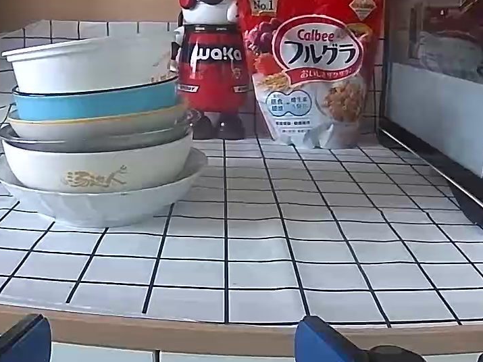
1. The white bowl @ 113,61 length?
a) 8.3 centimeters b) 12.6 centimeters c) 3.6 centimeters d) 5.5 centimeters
b)
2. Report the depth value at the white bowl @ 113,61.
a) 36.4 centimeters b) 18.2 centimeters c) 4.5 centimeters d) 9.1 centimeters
a)
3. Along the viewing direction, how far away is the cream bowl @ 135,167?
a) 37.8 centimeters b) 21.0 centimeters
a)
